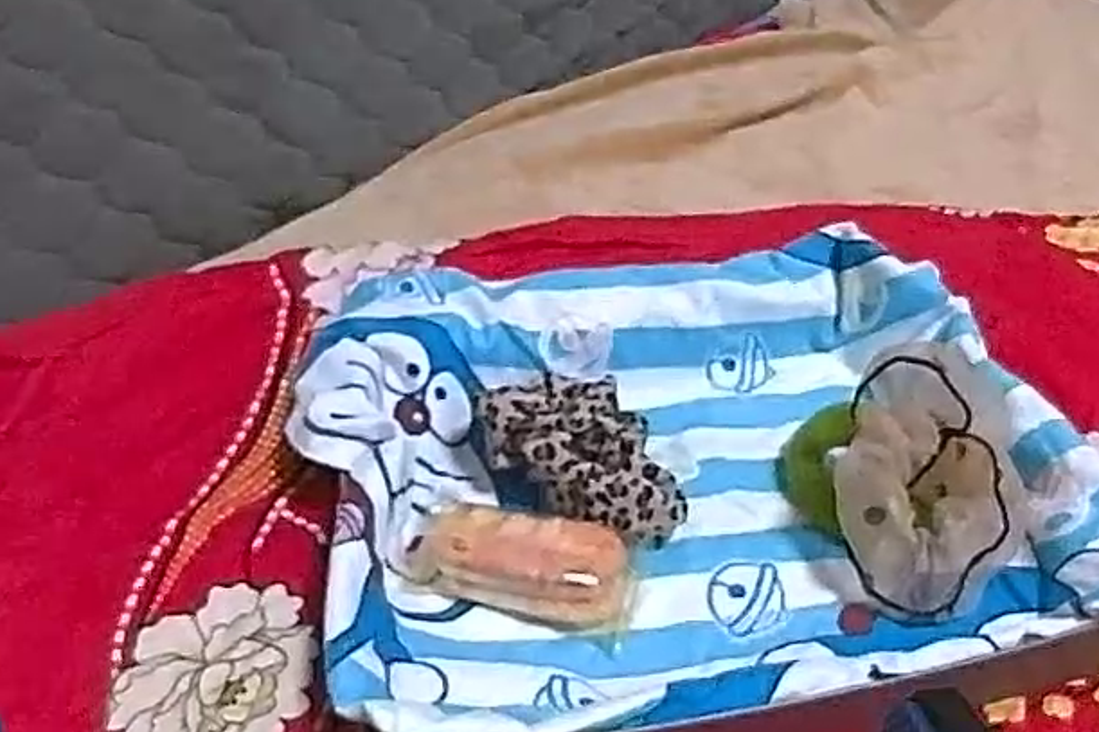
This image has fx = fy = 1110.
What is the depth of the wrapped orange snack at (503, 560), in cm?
45.7
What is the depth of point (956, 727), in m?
0.10
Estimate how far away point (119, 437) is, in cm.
54.1
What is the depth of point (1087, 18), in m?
1.06
